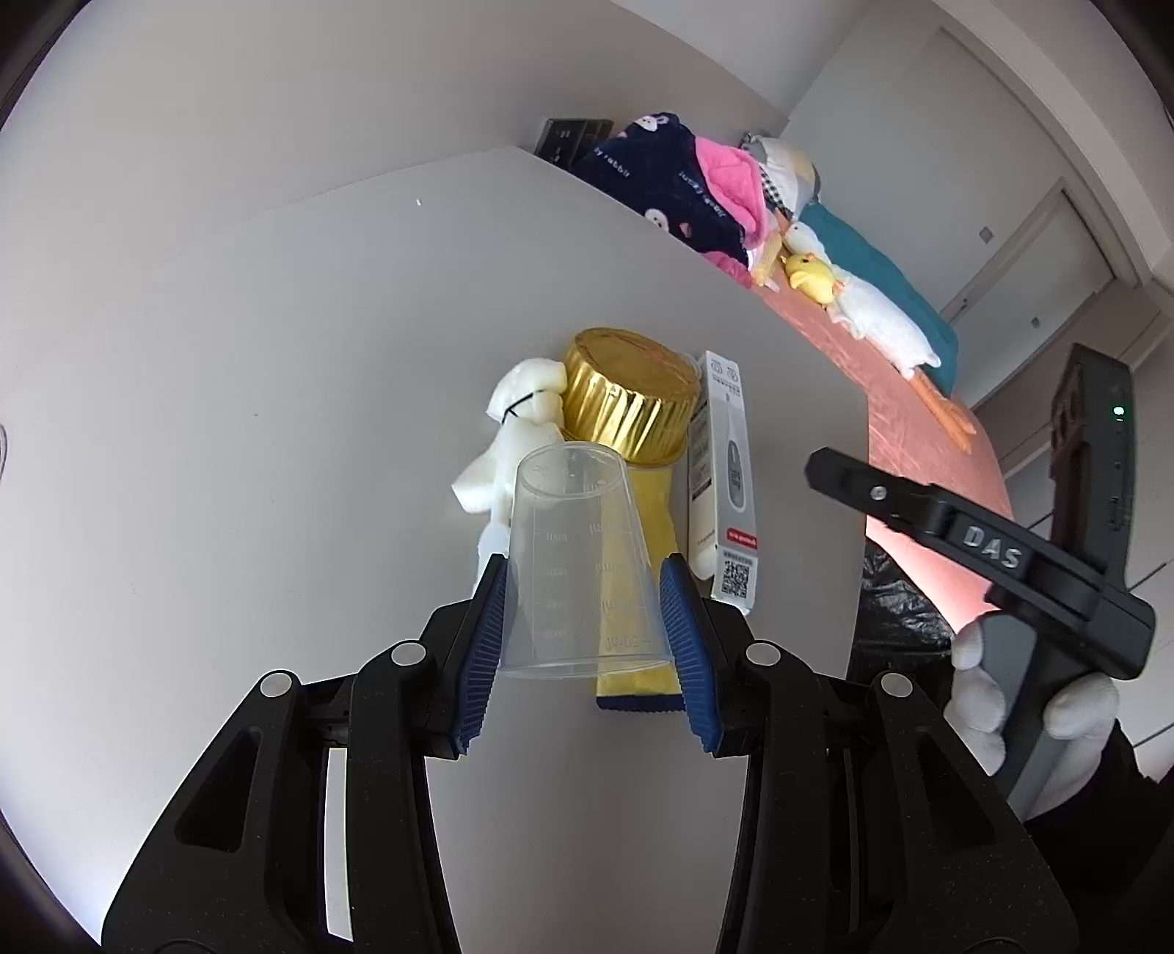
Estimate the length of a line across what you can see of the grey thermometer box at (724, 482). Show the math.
Real span ~ 3.4 cm
Edge pixels: (688, 482), (752, 482)
Span in the image = 752 - 688 = 64 px
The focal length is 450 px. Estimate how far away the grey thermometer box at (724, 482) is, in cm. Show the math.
Distance from the camera = focal length * real span / span in the image = 450 * 3.4 / 64 = 23.9 cm
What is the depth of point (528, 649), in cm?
9.8
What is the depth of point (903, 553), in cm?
83.9
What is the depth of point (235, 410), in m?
0.16
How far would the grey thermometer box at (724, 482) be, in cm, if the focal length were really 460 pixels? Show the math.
Distance from the camera = focal length * real span / span in the image = 460 * 3.4 / 64 = 24.4 cm
